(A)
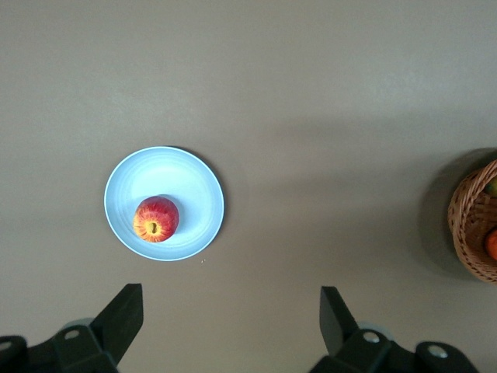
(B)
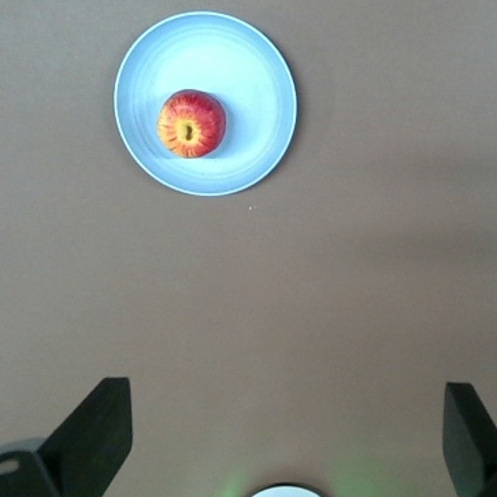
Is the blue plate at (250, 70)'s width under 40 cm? yes
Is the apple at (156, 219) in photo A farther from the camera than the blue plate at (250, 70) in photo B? no
